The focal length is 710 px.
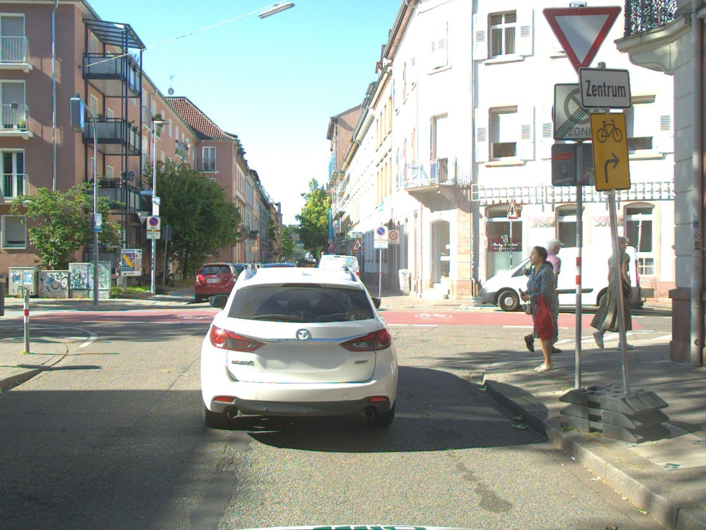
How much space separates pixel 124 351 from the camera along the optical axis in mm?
11727

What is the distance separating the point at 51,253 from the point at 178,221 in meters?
11.9

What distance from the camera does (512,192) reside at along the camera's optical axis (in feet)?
89.7

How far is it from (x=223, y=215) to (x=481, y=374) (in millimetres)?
32937

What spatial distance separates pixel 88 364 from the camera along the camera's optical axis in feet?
33.8

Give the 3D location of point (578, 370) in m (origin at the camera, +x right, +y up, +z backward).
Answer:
(2.92, -1.30, -9.34)

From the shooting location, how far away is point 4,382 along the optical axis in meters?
8.51

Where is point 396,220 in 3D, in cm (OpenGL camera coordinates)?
(232, 228, -3804)

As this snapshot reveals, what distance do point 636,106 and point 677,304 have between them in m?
4.36

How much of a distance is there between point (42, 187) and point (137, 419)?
26719 mm

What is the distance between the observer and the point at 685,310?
953cm

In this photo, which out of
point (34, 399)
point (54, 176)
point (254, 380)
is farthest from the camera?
point (54, 176)

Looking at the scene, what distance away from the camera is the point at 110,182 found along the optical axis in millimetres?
32169

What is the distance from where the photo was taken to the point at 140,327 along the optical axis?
15.5m

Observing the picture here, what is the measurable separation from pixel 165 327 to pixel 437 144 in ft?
54.3

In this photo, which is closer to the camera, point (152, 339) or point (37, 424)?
point (37, 424)

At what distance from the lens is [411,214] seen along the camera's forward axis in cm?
3278

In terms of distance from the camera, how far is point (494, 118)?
2770cm

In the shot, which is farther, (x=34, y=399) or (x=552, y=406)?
(x=34, y=399)

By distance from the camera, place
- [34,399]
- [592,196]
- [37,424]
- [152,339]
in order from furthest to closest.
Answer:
[592,196], [152,339], [34,399], [37,424]

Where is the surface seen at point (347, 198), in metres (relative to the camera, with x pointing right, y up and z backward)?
(-0.53, 6.61, -74.94)

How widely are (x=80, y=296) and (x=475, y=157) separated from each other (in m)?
16.1
